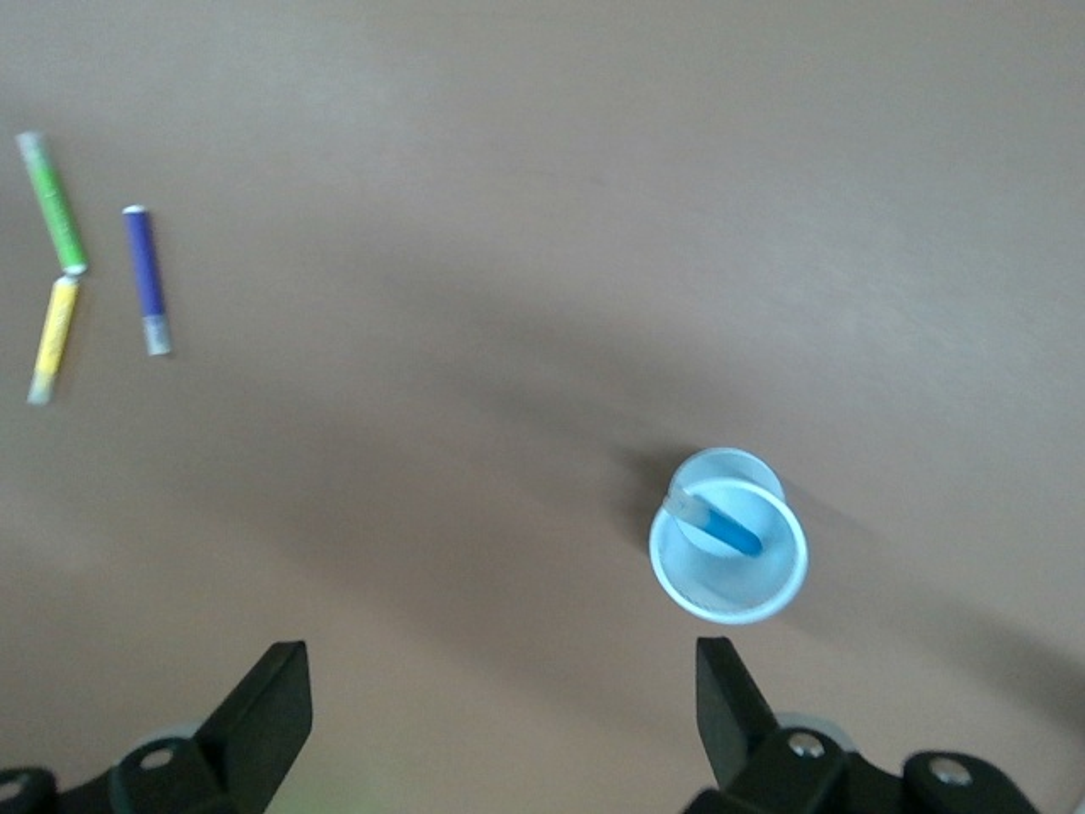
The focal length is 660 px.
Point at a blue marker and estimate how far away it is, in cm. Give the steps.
Pixel: (138, 219)
Opposite edges: (135, 205), (160, 354)
Apparent size = sqrt((160 - 135)^2 + (354 - 205)^2) = 151 px
Actual size: about 13.3 cm
Depth = focal length * actual size / apparent size = 660 * 13.3 / 151 = 58.1 cm
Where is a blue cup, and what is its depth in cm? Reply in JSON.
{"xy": [724, 585], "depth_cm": 43.7}
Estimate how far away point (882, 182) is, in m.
0.43
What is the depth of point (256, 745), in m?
0.12
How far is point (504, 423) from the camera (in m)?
0.52
